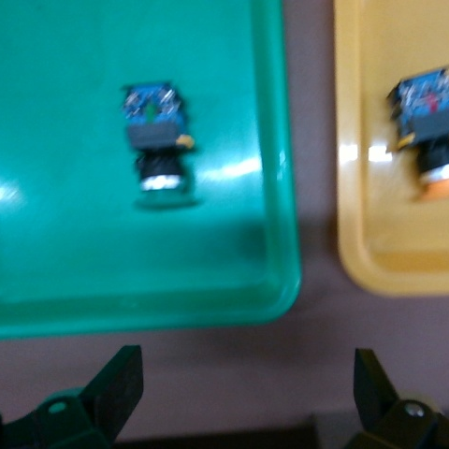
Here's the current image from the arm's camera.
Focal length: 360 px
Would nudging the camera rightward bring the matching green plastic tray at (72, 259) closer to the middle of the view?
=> No
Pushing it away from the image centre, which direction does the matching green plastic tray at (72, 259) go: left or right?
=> Left
